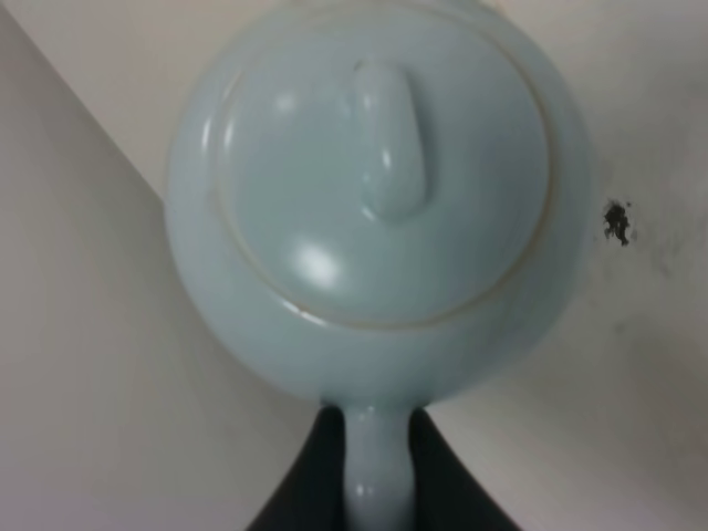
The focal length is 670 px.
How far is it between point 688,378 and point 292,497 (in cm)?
14.5

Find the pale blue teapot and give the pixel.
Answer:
[376,199]

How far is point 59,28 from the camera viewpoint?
37.3cm

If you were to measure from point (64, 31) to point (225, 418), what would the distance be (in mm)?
228

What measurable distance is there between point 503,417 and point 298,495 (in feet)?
0.578

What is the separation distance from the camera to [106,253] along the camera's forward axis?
0.389 m

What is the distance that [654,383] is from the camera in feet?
0.658

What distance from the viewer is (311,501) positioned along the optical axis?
0.088 meters

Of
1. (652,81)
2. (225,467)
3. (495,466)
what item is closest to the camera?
(652,81)

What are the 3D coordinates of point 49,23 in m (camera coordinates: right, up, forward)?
(-0.175, 0.138, 0.380)

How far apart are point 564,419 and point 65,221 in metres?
0.299

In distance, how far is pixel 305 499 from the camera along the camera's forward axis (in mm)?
89

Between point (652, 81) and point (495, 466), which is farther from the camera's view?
point (495, 466)

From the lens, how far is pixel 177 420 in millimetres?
355

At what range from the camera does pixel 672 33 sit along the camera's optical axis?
15.7cm

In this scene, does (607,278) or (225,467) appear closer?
(607,278)

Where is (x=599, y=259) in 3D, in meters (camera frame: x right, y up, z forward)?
(0.069, 0.003, 0.195)

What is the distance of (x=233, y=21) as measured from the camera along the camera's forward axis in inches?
10.44
